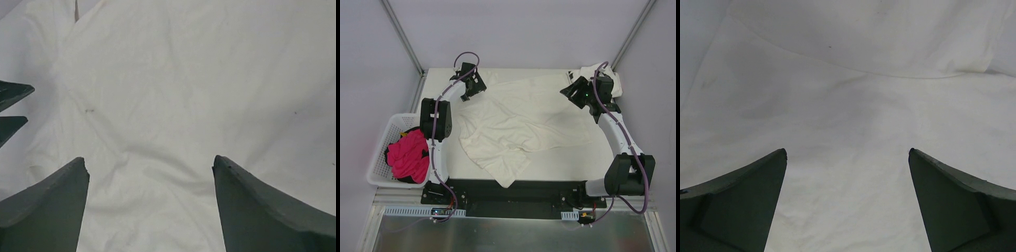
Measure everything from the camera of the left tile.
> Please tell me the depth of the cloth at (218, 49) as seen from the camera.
Approx. 14.0 inches.
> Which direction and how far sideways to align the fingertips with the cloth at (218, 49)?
Right by 2.9 inches.
